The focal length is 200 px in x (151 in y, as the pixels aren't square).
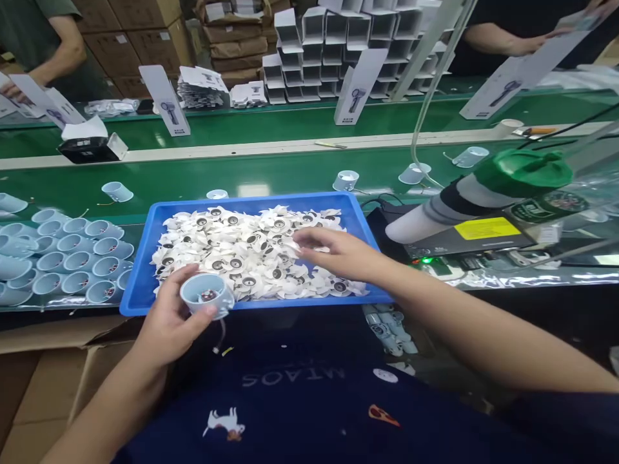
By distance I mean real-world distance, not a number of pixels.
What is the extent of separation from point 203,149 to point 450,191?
0.723 meters

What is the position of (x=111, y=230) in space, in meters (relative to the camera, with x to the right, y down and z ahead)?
(-0.458, -0.007, 0.374)

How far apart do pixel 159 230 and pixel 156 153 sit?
47.0 cm

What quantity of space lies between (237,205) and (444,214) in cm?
37.0

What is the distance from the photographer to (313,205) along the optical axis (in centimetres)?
50.0

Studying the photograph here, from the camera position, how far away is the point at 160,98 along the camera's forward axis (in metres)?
0.557

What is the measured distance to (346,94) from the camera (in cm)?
72.6

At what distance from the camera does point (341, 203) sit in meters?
0.506

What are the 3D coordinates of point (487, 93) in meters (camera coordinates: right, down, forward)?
(0.567, -0.614, 0.851)

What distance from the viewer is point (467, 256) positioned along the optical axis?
0.478 metres

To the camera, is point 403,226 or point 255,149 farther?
point 255,149

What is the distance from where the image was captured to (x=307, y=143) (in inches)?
28.05

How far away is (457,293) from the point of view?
10.10 inches

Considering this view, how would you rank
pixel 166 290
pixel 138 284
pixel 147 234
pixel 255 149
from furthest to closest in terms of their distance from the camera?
pixel 255 149, pixel 147 234, pixel 138 284, pixel 166 290

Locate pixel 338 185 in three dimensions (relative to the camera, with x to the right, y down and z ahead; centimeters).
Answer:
(7.0, -16.8, 58.9)

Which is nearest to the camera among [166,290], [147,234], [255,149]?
[166,290]

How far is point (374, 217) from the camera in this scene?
51.5 centimetres

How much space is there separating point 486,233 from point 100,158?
1063 mm

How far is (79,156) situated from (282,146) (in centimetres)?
67.0

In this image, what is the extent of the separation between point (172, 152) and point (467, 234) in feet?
2.876

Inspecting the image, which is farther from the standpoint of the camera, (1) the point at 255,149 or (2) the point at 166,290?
(1) the point at 255,149

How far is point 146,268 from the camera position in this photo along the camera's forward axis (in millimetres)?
319

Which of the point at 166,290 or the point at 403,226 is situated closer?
the point at 166,290
